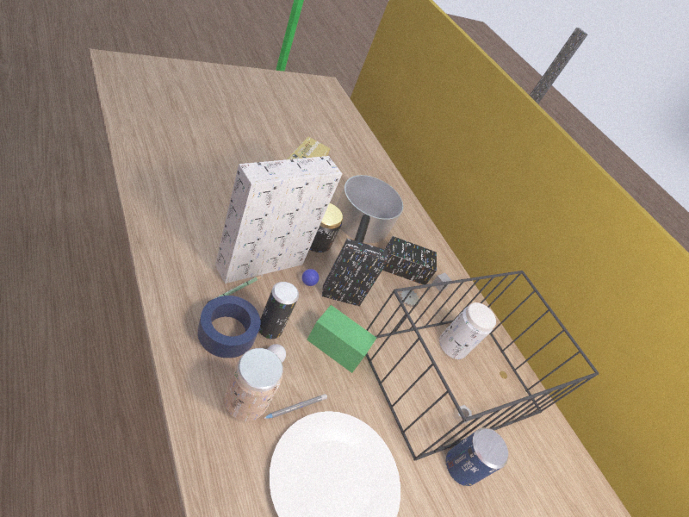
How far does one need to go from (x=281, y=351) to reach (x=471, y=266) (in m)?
0.773

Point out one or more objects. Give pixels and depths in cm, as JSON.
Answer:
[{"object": "jar", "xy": [253, 384], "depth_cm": 75.6}, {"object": "can", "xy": [477, 457], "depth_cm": 84.1}, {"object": "plate", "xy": [333, 470], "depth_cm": 83.9}]

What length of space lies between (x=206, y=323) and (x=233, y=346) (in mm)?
69

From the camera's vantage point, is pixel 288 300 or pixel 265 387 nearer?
pixel 265 387

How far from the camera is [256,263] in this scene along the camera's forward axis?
40.43 inches

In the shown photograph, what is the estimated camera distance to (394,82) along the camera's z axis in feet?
5.610

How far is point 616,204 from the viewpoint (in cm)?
106.9

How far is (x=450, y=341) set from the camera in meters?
1.082

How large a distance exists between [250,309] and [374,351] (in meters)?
0.292

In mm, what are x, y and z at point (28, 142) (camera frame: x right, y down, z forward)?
(-1487, -546, 2220)

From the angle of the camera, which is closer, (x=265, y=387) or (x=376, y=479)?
(x=265, y=387)

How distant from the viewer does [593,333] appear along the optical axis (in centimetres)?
114.5

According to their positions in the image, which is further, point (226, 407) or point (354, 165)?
point (354, 165)

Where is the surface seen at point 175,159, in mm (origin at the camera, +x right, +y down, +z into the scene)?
(-440, -256, 1226)

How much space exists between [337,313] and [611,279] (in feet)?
2.128

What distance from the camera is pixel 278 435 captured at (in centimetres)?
84.9

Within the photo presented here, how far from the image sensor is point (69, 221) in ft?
6.601

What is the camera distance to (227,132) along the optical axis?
137.9 centimetres
